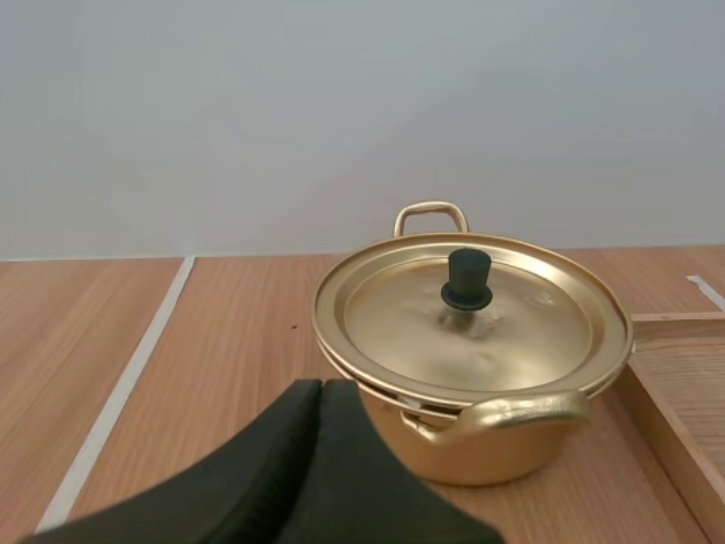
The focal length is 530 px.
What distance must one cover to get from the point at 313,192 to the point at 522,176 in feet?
0.61

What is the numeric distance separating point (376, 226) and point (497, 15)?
198 millimetres

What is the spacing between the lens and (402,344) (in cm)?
25.6

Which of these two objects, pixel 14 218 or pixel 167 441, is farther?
pixel 14 218

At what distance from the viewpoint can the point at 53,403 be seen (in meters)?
0.33

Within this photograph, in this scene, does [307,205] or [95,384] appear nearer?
[95,384]

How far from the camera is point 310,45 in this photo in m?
0.40

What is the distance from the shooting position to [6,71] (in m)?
0.41

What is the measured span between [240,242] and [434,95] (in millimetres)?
216

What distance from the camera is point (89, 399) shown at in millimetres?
329

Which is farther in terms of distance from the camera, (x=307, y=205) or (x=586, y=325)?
(x=307, y=205)

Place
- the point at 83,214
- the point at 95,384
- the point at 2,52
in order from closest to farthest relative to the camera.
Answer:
the point at 95,384, the point at 2,52, the point at 83,214

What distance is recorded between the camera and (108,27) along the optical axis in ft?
1.29

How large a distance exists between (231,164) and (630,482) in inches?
14.52

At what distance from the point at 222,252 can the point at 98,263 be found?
112mm

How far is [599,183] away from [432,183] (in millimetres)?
152

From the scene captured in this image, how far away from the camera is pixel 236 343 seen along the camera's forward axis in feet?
1.24

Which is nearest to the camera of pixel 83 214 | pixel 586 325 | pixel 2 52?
pixel 586 325

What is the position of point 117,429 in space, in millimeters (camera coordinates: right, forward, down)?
(-142, 308, 91)

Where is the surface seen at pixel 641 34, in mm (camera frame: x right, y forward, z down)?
(219, 400, -186)

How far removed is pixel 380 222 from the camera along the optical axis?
18.86 inches

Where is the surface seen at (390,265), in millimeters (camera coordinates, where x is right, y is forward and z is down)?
(18, 333, -4)

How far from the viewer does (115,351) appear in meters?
0.37
